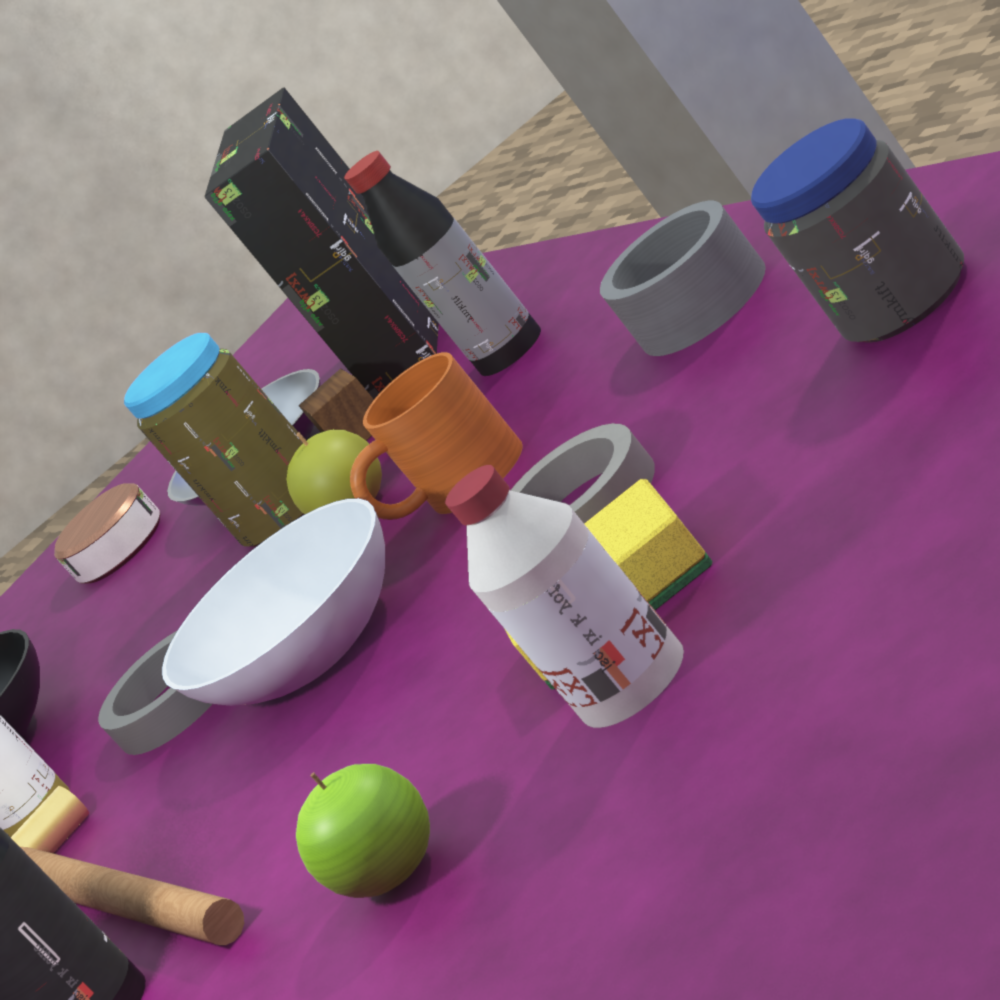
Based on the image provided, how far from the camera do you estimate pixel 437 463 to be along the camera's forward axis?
1697mm

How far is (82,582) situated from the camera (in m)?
2.09

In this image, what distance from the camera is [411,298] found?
2010 mm

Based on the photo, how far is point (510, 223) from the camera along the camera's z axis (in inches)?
171.31

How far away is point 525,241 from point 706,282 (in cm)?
257.9

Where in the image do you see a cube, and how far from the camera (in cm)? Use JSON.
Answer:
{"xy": [339, 405], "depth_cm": 192.3}

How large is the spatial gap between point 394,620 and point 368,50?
3.14 metres

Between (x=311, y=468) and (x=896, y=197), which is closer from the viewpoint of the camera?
(x=896, y=197)

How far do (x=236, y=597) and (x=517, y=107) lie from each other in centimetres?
311.1

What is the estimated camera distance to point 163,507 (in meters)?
2.12

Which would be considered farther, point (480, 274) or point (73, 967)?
point (480, 274)

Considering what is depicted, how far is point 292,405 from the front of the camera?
81.30 inches

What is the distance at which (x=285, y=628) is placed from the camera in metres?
1.73

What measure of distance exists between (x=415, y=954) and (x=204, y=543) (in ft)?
2.42

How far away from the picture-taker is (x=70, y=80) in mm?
4551

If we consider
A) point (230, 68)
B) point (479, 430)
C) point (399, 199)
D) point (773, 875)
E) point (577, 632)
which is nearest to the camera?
point (773, 875)

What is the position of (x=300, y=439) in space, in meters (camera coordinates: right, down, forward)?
(-0.135, -0.041, 1.808)

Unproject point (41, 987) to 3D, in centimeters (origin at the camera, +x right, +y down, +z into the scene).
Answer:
(-24.4, 25.9, 142.2)
